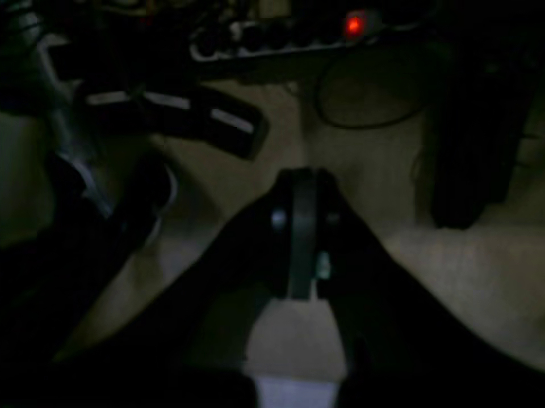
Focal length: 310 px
**Question:** the camera and the power strip at (x=292, y=37) more than 80 centimetres apart?
**Answer:** No

**Question:** Which lies at a shorter distance from the camera: pixel (x=172, y=224) or pixel (x=69, y=120)?
**Answer:** Pixel (x=69, y=120)

**Question:** Is pixel (x=404, y=175) farther from the camera than pixel (x=159, y=207), or is it the other way around?
**Answer:** Pixel (x=159, y=207)

